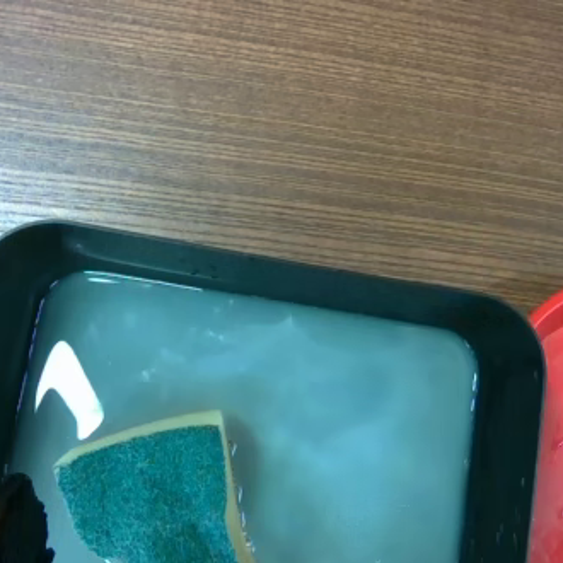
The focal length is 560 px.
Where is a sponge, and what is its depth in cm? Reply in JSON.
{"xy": [145, 485], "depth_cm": 17.6}
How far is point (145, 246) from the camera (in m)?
0.185
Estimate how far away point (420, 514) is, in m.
0.211
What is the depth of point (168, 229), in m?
0.222
